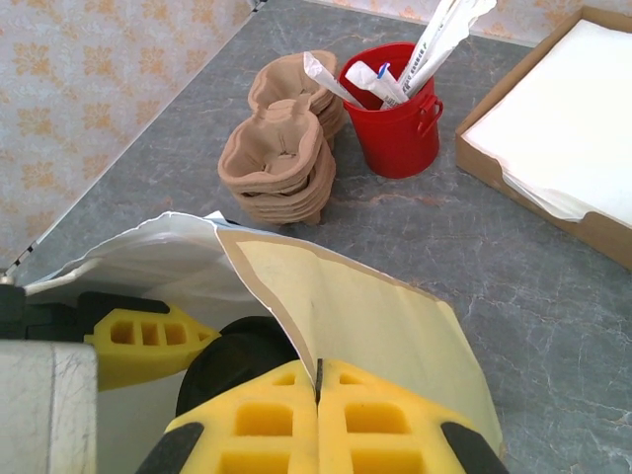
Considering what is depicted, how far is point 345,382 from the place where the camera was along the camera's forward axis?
0.081 m

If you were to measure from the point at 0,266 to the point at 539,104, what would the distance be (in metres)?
0.867

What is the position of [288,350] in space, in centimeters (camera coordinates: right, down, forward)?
(-1.4, 5.1, 16.9)

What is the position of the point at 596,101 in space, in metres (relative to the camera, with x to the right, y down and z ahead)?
(0.271, -0.130, 0.375)

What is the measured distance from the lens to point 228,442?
59mm

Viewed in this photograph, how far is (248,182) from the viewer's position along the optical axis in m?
0.375

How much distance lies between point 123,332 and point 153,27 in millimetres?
704

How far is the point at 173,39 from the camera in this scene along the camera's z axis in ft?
2.367

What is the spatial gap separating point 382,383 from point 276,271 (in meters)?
0.041

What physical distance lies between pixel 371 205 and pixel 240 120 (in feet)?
0.907

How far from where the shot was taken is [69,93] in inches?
25.18

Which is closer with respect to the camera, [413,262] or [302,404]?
[302,404]

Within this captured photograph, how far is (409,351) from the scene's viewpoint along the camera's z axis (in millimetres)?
148

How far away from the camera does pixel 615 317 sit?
32.6 centimetres

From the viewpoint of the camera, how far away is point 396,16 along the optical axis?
596 millimetres

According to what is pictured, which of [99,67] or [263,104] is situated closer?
[263,104]

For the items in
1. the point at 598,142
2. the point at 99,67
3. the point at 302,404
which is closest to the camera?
the point at 302,404

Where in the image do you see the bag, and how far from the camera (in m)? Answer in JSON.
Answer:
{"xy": [365, 316], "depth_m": 0.133}

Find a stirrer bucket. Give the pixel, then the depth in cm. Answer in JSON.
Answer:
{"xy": [395, 138], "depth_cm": 39.6}
